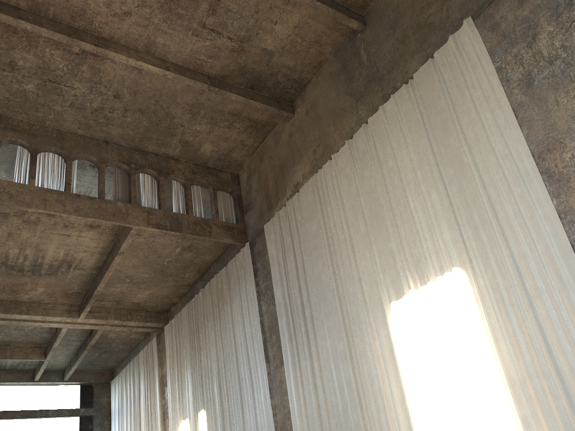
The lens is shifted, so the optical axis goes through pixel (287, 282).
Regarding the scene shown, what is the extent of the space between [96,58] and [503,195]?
9.93 meters

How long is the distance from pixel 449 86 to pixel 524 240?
138 inches

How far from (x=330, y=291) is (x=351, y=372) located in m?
2.03

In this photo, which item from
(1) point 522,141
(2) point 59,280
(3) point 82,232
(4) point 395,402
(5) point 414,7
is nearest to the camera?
(1) point 522,141

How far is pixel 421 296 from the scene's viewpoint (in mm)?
9346

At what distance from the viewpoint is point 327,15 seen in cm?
1143

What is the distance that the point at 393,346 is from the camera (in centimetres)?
972

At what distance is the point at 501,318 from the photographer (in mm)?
7879

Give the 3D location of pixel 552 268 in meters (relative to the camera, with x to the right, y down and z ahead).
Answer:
(3.88, -0.20, 7.24)

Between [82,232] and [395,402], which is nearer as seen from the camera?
[395,402]

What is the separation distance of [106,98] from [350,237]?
7.59 meters

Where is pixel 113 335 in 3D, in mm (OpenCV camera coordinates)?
(-8140, 2508, 23038)

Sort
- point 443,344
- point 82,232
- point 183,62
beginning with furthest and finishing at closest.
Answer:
point 82,232
point 183,62
point 443,344

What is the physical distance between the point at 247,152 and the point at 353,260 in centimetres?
678

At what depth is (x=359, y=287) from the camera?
10.7m

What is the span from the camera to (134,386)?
23.8 m

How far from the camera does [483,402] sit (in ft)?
26.2

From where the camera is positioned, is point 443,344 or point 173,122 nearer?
point 443,344

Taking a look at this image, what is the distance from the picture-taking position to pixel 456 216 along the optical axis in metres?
8.83

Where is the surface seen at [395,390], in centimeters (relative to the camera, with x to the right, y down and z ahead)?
(209, 211, 957)

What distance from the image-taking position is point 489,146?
27.4ft

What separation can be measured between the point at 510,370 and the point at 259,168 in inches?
410

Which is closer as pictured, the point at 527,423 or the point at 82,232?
the point at 527,423
